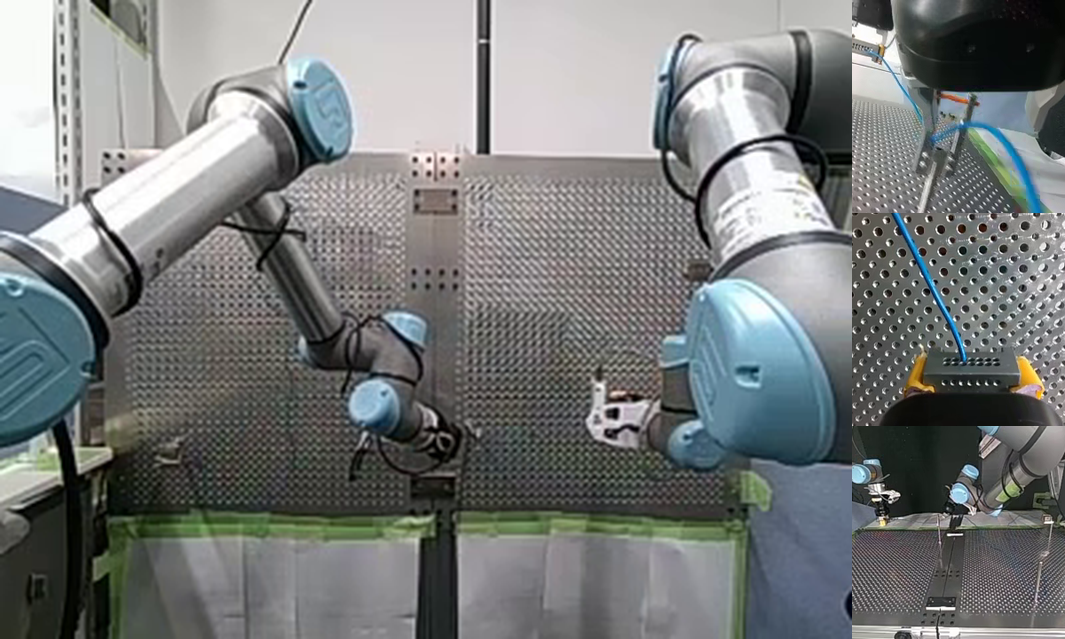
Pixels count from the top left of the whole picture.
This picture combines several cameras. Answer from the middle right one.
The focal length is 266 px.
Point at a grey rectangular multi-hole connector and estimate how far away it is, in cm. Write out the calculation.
Position in the image: (969, 366)
Opposite edges: (924, 369), (1019, 369)
Size in pixels = 1019 - 924 = 95 px
Real size: about 4.1 cm
Depth = focal length * real size / size in pixels = 266 * 4.1 / 95 = 11.5 cm
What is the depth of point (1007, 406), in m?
0.079
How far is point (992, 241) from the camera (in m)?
0.262
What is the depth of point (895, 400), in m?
0.332
